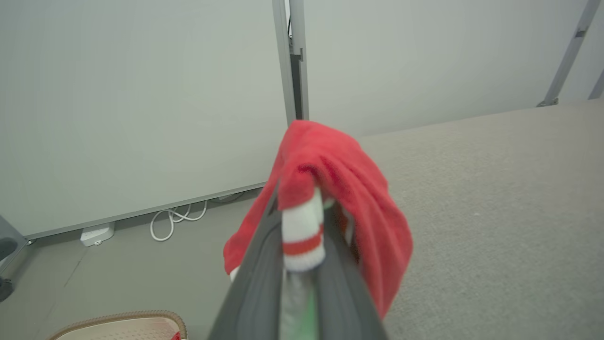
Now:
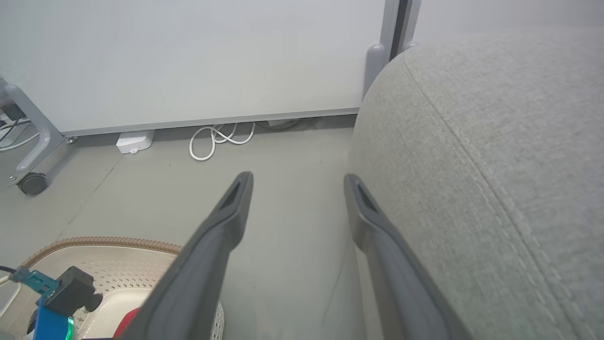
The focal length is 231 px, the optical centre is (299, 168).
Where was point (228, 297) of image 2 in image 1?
out of view
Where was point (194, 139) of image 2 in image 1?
[154, 222]
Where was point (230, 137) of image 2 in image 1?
[186, 215]
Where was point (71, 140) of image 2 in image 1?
[31, 241]
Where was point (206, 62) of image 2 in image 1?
[162, 164]
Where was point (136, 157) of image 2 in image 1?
[99, 248]
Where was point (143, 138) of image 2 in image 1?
[106, 229]
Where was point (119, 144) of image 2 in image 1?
[83, 239]
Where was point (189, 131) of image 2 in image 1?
[148, 216]
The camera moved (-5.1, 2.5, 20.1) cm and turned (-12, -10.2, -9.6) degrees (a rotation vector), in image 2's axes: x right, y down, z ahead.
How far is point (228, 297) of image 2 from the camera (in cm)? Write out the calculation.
Same point in image 1: out of view, so can't triangulate
Depth by eye ≈ 40.2 cm
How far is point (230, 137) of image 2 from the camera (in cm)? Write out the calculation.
Same point in image 1: (186, 215)
Lens distortion: small
With the camera's turn undone = (186, 215) rotated by (12, 10.2, 9.6) degrees = (233, 150)
Disparity in y = 150 − 137 = 13 px
Pixels from centre = 150 − 168 = -18 px
Depth = (focal length × move down − pixels from centre × move ahead) ÷ disparity = (231 × 2.5 − (-18) × 20.1) ÷ 13 = (577.5 − (-361.8)) ÷ 13 = 939.3 ÷ 13 = 72.3 cm
